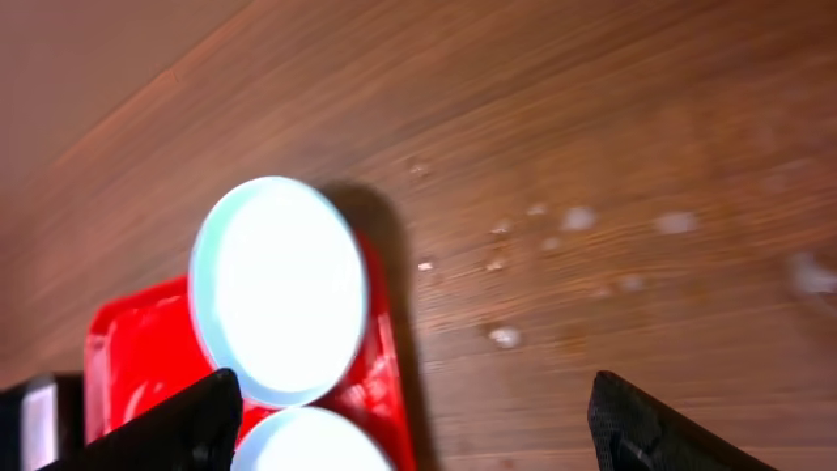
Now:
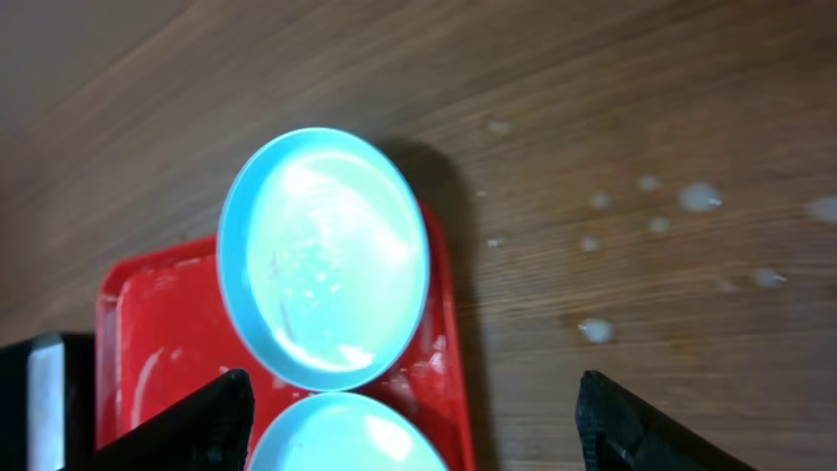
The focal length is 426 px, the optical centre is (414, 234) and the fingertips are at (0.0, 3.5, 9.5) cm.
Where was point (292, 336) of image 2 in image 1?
[257, 362]
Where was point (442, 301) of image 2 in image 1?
[382, 320]
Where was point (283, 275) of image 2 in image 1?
[246, 308]
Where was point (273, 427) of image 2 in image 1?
[246, 441]
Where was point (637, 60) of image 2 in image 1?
[524, 108]
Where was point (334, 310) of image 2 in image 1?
[291, 336]
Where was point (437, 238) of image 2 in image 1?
[375, 266]
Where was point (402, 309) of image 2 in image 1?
[348, 330]
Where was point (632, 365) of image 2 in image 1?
[535, 364]
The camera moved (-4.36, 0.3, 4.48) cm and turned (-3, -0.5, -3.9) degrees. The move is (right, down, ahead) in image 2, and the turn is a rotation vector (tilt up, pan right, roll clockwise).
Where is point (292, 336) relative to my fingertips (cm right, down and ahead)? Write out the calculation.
In image 1: (257, 362)
Lens distortion: small
Without the rotation = (257, 362) rotated by (3, 0.5, 3.9) degrees = (256, 327)
Parallax in x = 256 − 292 = -36 px
Pixels from centre = 256 − 414 = -158 px
Depth = (focal length × move right − pixels from centre × move ahead) ÷ parallax = (426 × (-4.36) − (-158) × 4.48) ÷ (-36) = (-1857.36 − (-707.84)) ÷ (-36) = -1149.52 ÷ (-36) = 31.9 cm
Right of the camera = (x − centre x) × depth ÷ focal length = (292 − 414) × 31.9 ÷ 426 = -9.1 cm
Down from the camera = (y − centre y) × depth ÷ focal length = (336 − 234) × 31.9 ÷ 426 = 7.6 cm
From the fingertips = (right, down, depth) − fingertips = (-9.1, 7.6, 31.9) − (0.0, 3.5, 9.5) = (-9.1, 4.1, 22.4) cm
Between the fingers? no
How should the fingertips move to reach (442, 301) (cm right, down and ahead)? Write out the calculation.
In image 1: (382, 320)
Lens distortion: small
Without the rotation = (382, 320) rotated by (3, 0.5, 3.9) degrees = (381, 295)
Parallax in x = 381 − 442 = -61 px
Pixels from centre = 381 − 414 = -33 px
Depth = (focal length × move right − pixels from centre × move ahead) ÷ parallax = (426 × (-4.36) − (-33) × 4.48) ÷ (-61) = (-1857.36 − (-147.84)) ÷ (-61) = -1709.52 ÷ (-61) = 28.0 cm
Right of the camera = (x − centre x) × depth ÷ focal length = (442 − 414) × 28.0 ÷ 426 = 1.8 cm
Down from the camera = (y − centre y) × depth ÷ focal length = (301 − 234) × 28.0 ÷ 426 = 4.4 cm
From the fingertips = (right, down, depth) − fingertips = (1.8, 4.4, 28.0) − (0.0, 3.5, 9.5) = (1.8, 0.9, 18.5) cm
Between the fingers? no
